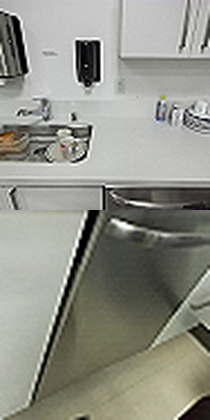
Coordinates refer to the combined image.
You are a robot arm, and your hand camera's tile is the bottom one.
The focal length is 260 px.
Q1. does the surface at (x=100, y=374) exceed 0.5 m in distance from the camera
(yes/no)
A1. Yes

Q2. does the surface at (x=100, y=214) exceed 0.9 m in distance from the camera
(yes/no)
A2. No

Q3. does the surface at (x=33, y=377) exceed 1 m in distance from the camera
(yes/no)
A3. No

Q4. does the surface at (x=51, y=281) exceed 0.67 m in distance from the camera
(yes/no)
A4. No

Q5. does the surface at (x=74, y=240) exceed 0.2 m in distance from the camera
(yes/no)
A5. Yes

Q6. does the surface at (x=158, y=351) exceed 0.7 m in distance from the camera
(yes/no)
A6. Yes

